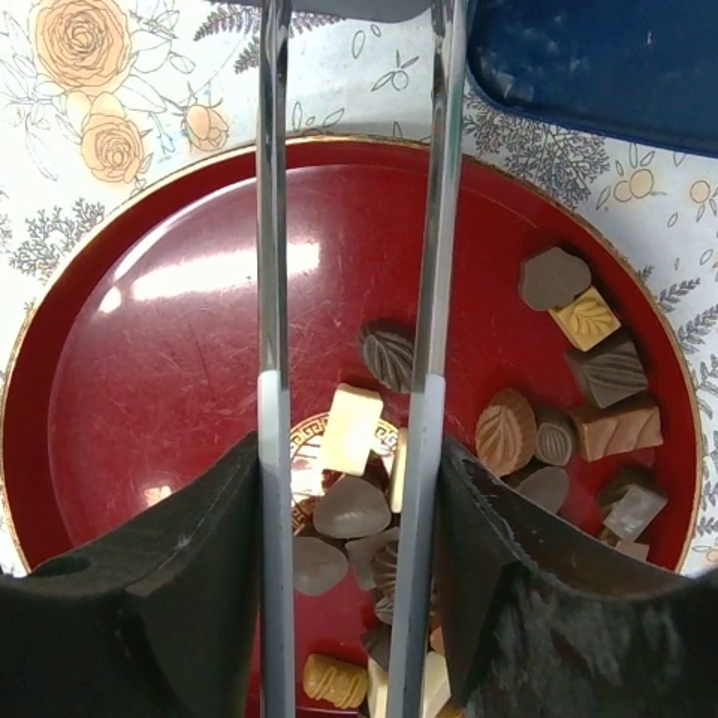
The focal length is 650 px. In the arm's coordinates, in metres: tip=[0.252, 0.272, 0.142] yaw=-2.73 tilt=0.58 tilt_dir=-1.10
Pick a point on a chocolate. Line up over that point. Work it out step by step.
Chocolate: at (507, 419)
Going straight down, the gripper lands at: (365, 320)
Gap right in the picture ≈ 0.058 m
Gap up in the picture ≈ -0.039 m
Picture right, in the arm's axes = (cos(yaw), sin(yaw)) = (cos(-2.73), sin(-2.73)) = (-0.916, -0.400)
Picture up, in the arm's axes = (-sin(yaw), cos(yaw)) = (0.400, -0.916)
Move = gap right · picture right + gap up · picture up = 0.058 · (-0.916, -0.400) + (-0.039) · (0.400, -0.916) = (-0.069, 0.013) m
New position = tip + move = (0.252, 0.272) + (-0.069, 0.013) = (0.183, 0.285) m
Distance to move = √((-0.069)² + 0.013²) = 0.070 m
Already lined up (within 0.02 m)? 0.070 ≥ 0.02, so no
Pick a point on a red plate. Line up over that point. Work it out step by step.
Red plate: at (129, 397)
Going straight down, the gripper lands at: (365, 320)
Gap right in the picture ≈ -0.107 m
Gap up in the picture ≈ -0.036 m
Picture right, in the arm's axes = (cos(yaw), sin(yaw)) = (cos(-2.73), sin(-2.73)) = (-0.916, -0.400)
Picture up, in the arm's axes = (-sin(yaw), cos(yaw)) = (0.400, -0.916)
Move = gap right · picture right + gap up · picture up = -0.107 · (-0.916, -0.400) + (-0.036) · (0.400, -0.916) = (0.084, 0.076) m
New position = tip + move = (0.252, 0.272) + (0.084, 0.076) = (0.336, 0.348) m
Distance to move = √(0.084² + 0.076²) = 0.113 m
Already lined up (within 0.02 m)? 0.113 ≥ 0.02, so no
